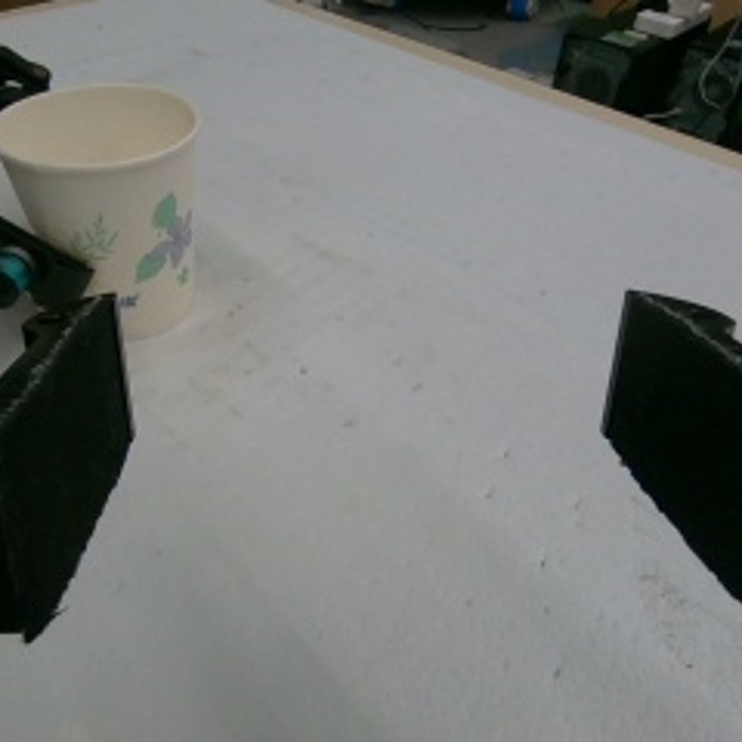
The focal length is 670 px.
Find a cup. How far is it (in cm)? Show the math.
Position in the image: (109, 199)
Edges: (26, 211), (193, 211)
Span in pixels = 193 - 26 = 167 px
Actual span ~ 5.7 cm
Distance = focal length * actual span / span in pixels = 670 * 5.7 / 167 = 22.9 cm
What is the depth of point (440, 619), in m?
0.191
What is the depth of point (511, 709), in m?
0.174
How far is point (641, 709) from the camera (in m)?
0.175
